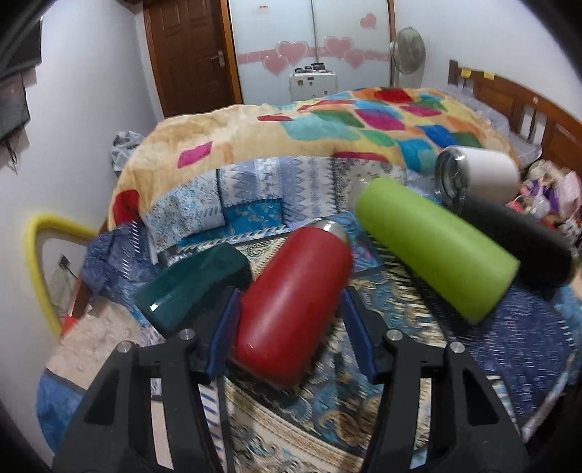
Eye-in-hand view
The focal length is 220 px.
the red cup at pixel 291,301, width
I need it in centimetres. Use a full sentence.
Width-wise, the red cup at pixel 291,301 comes in at 5.5 centimetres.

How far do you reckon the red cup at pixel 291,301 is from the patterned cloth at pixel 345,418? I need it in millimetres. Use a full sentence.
The real-world distance between the red cup at pixel 291,301 and the patterned cloth at pixel 345,418 is approximately 93 millimetres.

